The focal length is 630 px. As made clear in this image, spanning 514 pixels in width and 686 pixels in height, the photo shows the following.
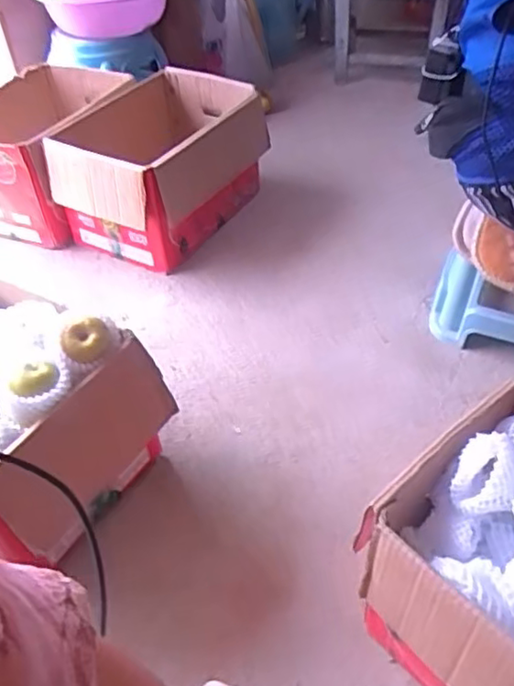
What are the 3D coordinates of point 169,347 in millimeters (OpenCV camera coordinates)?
(-155, 7, 1116)

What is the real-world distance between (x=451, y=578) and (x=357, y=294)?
2.431 ft

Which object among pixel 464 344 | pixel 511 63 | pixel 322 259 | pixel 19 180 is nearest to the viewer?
pixel 511 63

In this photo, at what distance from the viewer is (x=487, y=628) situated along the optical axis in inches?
21.00

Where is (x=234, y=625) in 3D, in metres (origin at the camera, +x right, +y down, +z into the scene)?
(-0.029, 0.366, 0.824)

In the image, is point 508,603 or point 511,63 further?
point 511,63

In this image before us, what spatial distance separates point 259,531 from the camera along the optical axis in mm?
881

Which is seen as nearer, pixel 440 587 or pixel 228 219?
pixel 440 587

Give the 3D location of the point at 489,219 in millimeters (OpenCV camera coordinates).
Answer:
(345, -183, 920)

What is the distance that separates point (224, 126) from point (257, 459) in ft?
2.16

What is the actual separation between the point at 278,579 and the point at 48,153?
2.754ft

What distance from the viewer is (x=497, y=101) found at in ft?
2.63

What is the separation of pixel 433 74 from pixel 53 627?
2.897 feet

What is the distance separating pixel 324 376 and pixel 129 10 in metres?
0.95

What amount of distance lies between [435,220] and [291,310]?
43.8cm

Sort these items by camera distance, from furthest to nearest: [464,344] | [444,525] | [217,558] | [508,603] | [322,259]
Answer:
[322,259] > [464,344] > [217,558] > [444,525] > [508,603]

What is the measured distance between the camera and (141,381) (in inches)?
31.42

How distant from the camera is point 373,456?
957 millimetres

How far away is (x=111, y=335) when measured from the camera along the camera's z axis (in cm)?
78.5

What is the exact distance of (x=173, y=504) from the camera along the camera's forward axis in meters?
0.92

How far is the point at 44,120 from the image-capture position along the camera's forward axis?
4.577 feet

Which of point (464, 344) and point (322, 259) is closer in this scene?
point (464, 344)

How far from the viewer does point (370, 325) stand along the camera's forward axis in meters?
1.15
